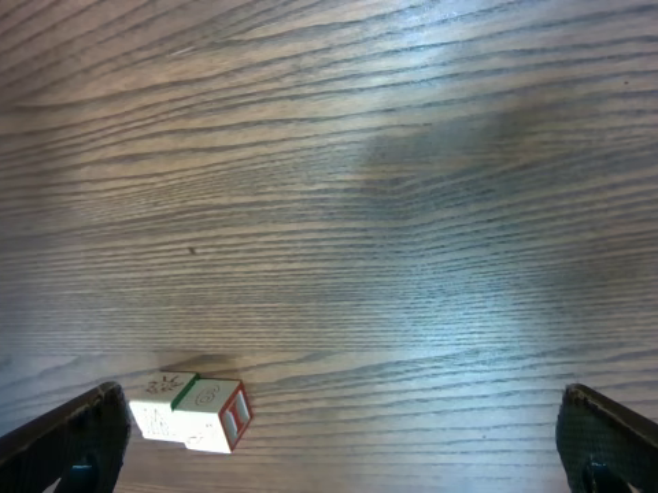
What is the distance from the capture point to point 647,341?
0.190 meters

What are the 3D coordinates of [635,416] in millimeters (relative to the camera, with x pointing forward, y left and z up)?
(74, -53, -29)

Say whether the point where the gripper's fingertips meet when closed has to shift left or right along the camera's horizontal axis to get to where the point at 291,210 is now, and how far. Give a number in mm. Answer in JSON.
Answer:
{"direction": "left", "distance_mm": 20}

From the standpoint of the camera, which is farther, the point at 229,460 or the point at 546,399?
the point at 229,460

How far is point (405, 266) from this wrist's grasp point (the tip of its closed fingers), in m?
0.123

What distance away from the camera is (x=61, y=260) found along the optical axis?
0.279m

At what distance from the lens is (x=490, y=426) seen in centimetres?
23.3

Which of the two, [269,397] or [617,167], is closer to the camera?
[617,167]

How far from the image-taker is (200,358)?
0.277 m

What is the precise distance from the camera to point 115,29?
0.678 ft

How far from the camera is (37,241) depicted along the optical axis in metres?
0.279

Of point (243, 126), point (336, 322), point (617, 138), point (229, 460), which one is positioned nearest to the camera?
point (617, 138)

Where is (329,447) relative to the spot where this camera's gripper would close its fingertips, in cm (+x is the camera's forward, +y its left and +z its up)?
(17.9, 0.2, -9.0)

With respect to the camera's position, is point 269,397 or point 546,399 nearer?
point 546,399

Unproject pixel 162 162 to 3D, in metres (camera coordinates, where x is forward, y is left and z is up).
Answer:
(0.228, 0.085, 0.043)

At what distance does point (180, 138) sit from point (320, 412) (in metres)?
0.173

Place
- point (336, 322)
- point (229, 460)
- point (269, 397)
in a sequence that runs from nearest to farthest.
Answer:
point (336, 322)
point (269, 397)
point (229, 460)

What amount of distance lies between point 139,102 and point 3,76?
0.273ft

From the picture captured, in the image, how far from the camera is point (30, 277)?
0.294 meters

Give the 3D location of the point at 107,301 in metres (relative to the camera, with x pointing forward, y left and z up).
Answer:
(0.281, 0.139, -0.035)

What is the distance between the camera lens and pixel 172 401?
25.8 centimetres

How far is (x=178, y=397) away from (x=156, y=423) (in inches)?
0.84

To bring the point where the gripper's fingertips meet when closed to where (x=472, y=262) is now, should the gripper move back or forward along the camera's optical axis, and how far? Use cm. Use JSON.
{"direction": "forward", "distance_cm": 10.5}

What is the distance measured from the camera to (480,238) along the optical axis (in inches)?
7.66

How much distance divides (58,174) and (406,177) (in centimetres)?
19.5

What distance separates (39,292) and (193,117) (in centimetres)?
17.9

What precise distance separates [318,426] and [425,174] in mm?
168
